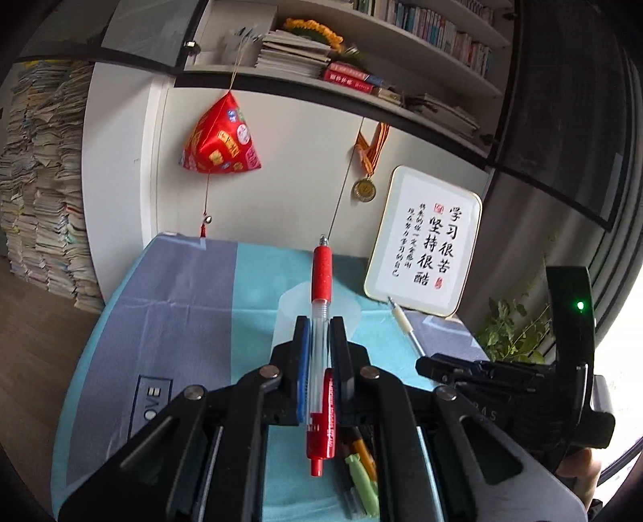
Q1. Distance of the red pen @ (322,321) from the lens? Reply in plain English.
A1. The distance between the lens and the red pen @ (322,321) is 4.8 in.

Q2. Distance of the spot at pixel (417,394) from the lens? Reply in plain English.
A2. The distance between the lens and the spot at pixel (417,394) is 2.8 in.

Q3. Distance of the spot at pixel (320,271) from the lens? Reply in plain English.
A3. The distance between the lens and the spot at pixel (320,271) is 5.7 in.

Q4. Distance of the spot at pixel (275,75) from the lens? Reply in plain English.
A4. The distance between the lens and the spot at pixel (275,75) is 18.9 in.

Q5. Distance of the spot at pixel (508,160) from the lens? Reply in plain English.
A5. The distance between the lens and the spot at pixel (508,160) is 25.1 in.

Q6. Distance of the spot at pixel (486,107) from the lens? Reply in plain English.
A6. The distance between the lens and the spot at pixel (486,107) is 26.0 in.

